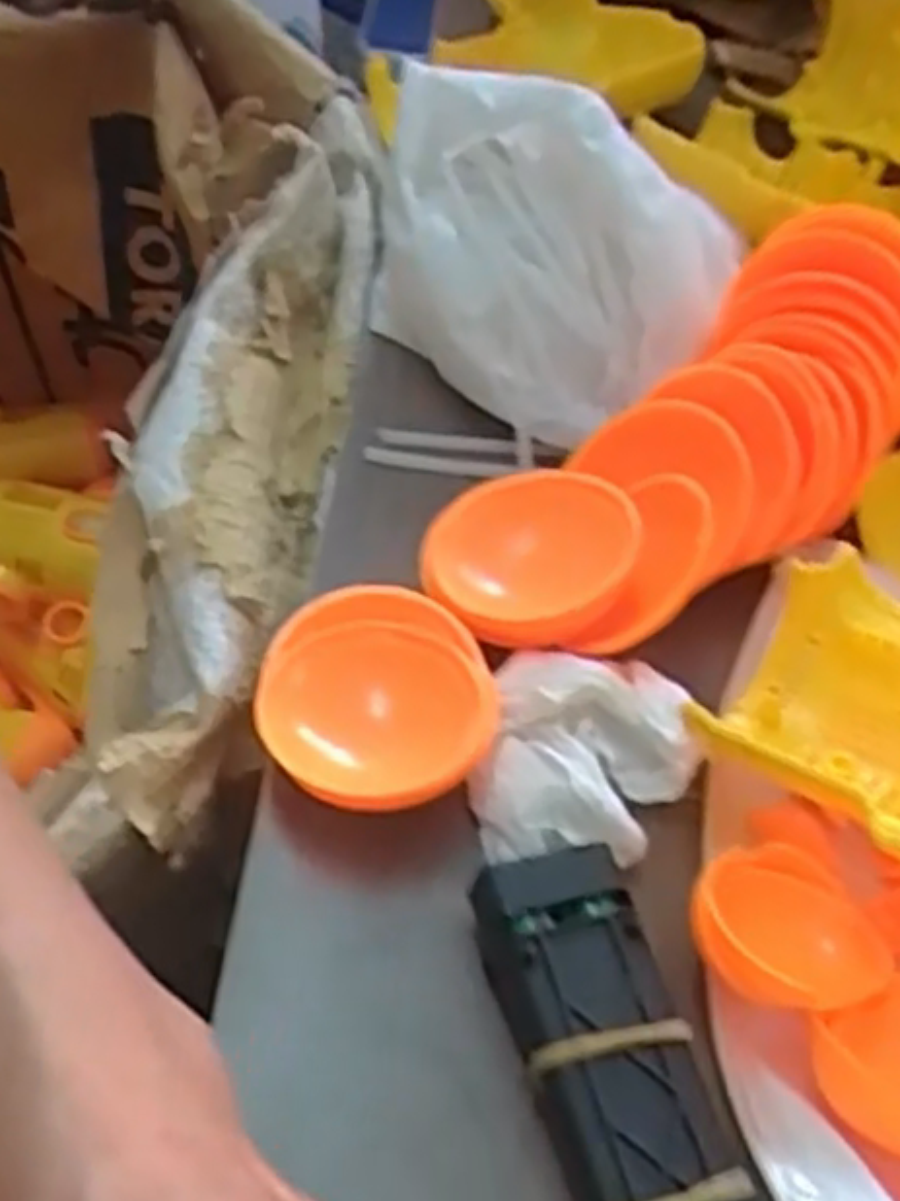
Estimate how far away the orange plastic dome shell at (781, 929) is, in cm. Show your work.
Edge pixels: (693, 889), (891, 979)
Real size: about 4.8 cm
Apparent size = sqrt((891 - 693)^2 + (979 - 889)^2) = 217 px
Focal length: about 1260 px
Distance from the camera = focal length * real size / apparent size = 1260 * 4.8 / 217 = 27.9 cm
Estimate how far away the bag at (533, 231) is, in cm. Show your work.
Edge pixels: (555, 79), (555, 447)
Real size: about 11.7 cm
Apparent size = 447 - 79 = 368 px
Distance from the camera = focal length * real size / apparent size = 1260 * 11.7 / 368 = 40.1 cm
